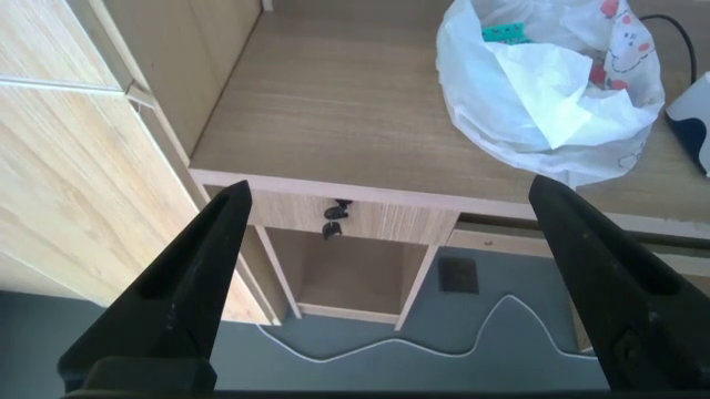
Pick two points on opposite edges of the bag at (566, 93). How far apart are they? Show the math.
Actual span ≈ 26.6 cm
Edges: (444, 93), (663, 93)
Apparent span = 663 − 444 = 219 px
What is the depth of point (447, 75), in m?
0.418
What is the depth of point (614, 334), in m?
0.085
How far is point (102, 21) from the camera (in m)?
0.269
